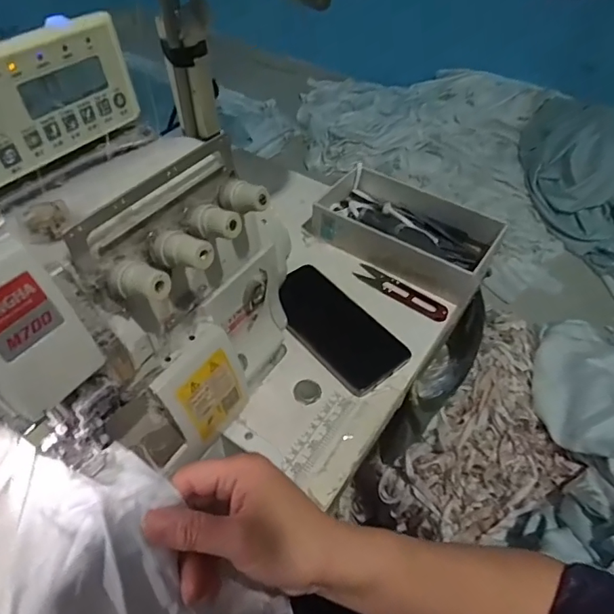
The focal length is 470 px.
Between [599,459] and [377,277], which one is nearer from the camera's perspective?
[377,277]

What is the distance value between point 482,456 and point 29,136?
29.84 inches

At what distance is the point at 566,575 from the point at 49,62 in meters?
0.491

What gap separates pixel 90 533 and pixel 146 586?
0.045 metres

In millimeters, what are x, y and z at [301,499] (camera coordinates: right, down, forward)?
(-3, 123, 300)

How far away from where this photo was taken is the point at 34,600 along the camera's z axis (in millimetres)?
241

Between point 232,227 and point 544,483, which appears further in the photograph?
point 544,483

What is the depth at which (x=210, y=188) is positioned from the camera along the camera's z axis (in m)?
0.326

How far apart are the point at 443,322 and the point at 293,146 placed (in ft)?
6.007

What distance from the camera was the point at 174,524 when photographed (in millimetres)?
271

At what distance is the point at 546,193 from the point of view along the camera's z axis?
5.656ft

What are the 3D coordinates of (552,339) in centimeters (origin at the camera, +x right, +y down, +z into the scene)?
(47.5, 6.2, 90.7)

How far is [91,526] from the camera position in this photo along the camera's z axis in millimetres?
265

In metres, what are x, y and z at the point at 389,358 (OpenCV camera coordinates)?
(0.085, 0.053, 0.482)

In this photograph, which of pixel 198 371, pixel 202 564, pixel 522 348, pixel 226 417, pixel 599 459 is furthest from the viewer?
pixel 522 348

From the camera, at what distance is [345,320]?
513 mm

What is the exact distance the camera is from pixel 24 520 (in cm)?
25.9

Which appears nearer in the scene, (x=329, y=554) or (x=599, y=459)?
(x=329, y=554)

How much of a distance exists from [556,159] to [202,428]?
176.2 centimetres

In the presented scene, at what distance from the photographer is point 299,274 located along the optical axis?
21.73 inches

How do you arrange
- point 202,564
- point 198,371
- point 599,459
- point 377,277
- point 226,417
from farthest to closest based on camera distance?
point 599,459 > point 377,277 > point 226,417 > point 198,371 > point 202,564

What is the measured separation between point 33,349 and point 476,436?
2.385ft

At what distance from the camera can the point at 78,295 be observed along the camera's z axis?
25.8cm
